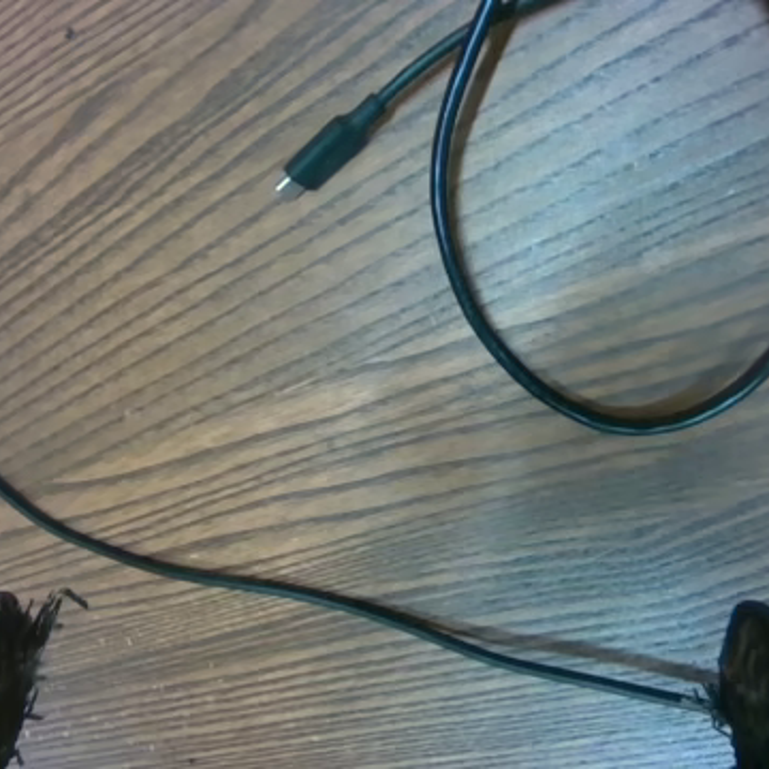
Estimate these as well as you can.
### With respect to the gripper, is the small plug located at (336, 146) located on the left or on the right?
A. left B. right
A

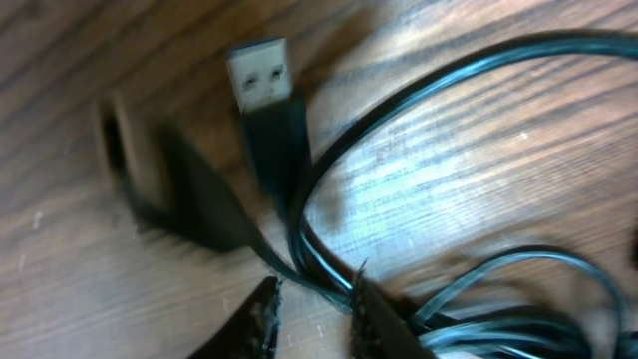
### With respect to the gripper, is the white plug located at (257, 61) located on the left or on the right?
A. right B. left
B

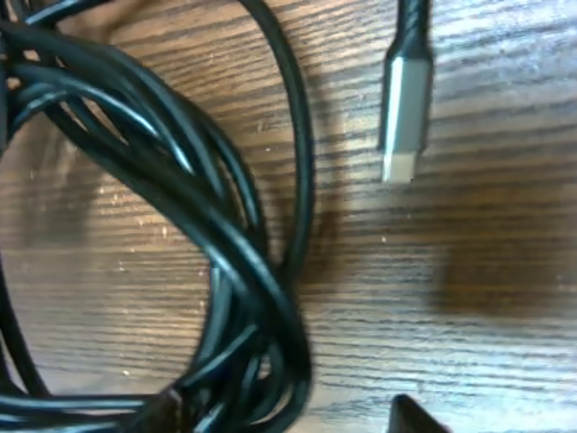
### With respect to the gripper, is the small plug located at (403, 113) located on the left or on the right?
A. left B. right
B

